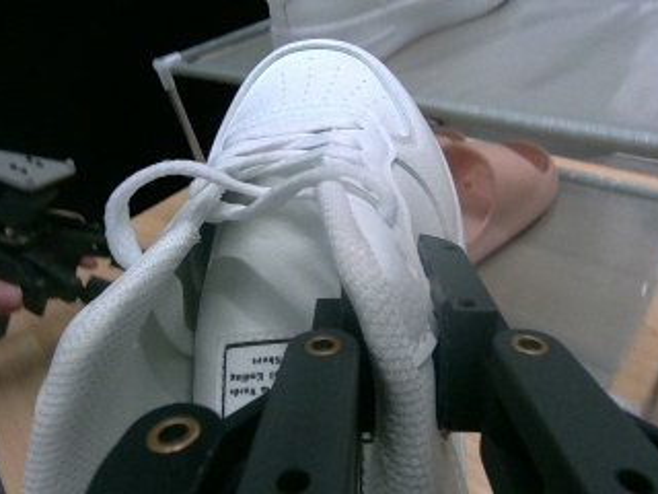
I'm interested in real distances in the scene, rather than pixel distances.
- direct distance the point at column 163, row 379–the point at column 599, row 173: 0.508 m
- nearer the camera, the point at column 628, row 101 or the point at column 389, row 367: the point at column 389, row 367
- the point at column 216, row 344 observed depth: 0.107 m
